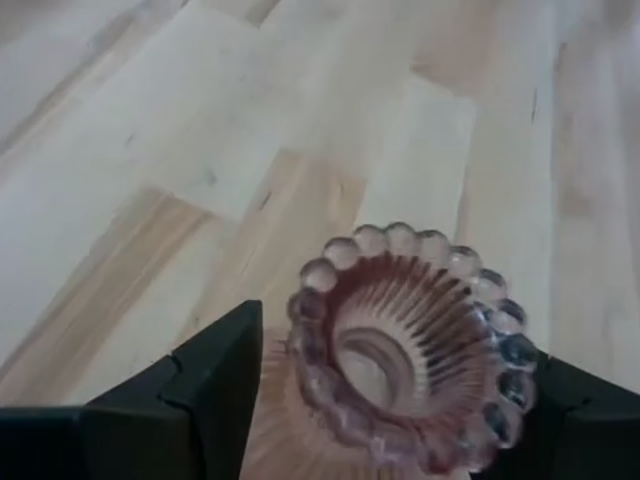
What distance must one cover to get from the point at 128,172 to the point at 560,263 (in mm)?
220

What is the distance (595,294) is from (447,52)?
0.607ft

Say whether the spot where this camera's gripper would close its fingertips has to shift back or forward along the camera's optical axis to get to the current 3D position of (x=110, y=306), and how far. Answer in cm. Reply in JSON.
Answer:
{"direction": "forward", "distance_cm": 4.6}

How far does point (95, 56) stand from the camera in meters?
0.214

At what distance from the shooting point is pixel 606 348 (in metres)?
0.211

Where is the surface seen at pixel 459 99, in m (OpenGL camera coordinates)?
(0.089, 0.090, -0.281)

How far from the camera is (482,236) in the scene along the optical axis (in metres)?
0.225

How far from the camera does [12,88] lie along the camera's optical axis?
19.1 cm

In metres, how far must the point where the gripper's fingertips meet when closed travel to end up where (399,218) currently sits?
0.116

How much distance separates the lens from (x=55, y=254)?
0.159 meters

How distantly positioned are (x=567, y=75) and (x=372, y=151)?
20.4 centimetres

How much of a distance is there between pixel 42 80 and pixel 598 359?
11.53 inches

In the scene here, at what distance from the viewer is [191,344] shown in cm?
7.9

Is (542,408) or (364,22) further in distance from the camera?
(364,22)

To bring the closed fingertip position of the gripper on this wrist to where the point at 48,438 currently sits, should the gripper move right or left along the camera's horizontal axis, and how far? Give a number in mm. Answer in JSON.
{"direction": "left", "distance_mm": 29}

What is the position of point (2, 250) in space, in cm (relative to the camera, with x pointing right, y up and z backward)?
(-11.8, -0.4, -15.5)

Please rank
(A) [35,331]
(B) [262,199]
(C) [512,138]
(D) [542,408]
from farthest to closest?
(C) [512,138] → (B) [262,199] → (A) [35,331] → (D) [542,408]

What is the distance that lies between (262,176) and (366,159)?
59 millimetres

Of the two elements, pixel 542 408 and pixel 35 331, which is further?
pixel 35 331

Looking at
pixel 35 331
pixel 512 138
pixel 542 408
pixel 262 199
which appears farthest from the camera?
pixel 512 138

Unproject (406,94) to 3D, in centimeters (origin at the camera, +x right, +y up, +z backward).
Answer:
(5.3, 8.9, -26.8)

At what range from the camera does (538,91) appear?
312 mm

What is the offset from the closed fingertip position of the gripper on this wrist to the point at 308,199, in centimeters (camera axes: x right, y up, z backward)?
(-1.2, 4.0, -9.7)

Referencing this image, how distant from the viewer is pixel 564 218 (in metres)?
0.251

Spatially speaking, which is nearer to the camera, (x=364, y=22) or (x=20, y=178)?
(x=20, y=178)

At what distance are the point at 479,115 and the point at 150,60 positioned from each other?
198 mm

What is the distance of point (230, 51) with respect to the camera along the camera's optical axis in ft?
0.800
